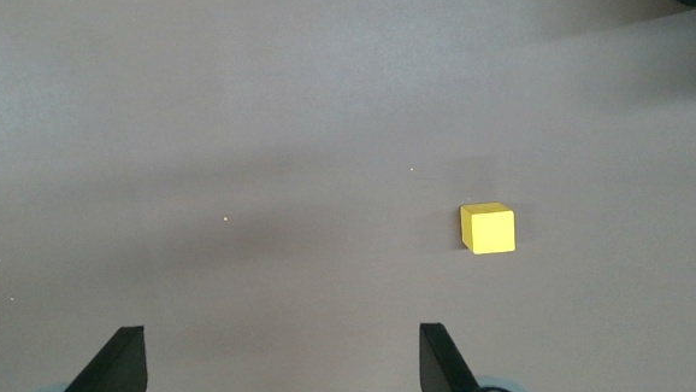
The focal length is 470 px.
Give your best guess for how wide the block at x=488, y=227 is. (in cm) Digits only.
6.4
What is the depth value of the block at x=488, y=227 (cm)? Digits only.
54.9
